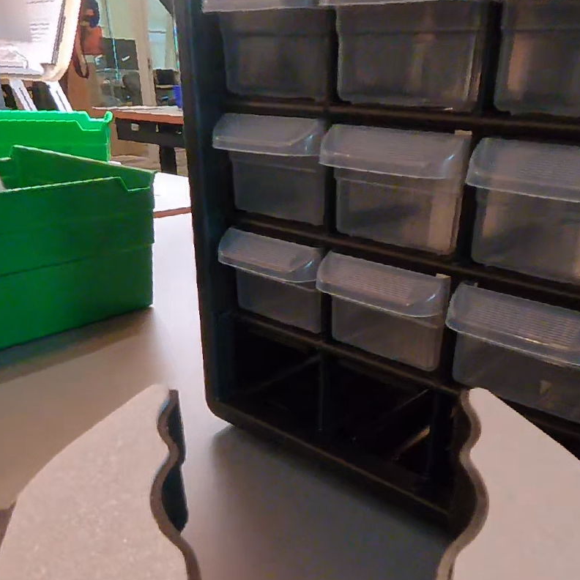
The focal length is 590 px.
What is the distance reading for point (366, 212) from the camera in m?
0.24

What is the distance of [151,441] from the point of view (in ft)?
0.34

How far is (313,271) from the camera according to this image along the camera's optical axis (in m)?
0.25

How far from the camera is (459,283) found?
0.708 ft

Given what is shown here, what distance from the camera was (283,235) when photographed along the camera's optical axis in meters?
0.27

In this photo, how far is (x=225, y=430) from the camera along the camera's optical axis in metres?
0.32

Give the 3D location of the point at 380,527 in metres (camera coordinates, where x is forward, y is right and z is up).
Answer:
(0.238, 0.039, -0.105)

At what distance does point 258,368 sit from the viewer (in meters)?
0.32

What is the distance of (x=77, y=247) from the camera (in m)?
0.44

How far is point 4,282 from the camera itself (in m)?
0.40
